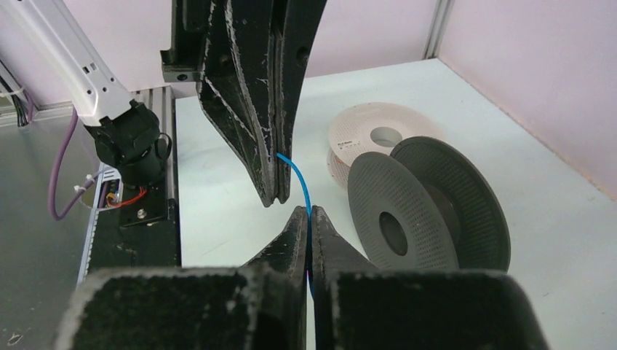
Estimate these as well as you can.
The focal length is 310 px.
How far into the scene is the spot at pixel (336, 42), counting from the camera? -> 32.1 inches or so.
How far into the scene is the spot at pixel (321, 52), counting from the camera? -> 32.4 inches or so.
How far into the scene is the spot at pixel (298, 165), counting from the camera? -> 22.8 inches or so.
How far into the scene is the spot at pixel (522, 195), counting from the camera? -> 21.1 inches or so.
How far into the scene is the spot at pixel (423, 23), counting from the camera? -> 33.4 inches or so.
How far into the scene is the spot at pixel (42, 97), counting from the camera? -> 27.1 inches or so.
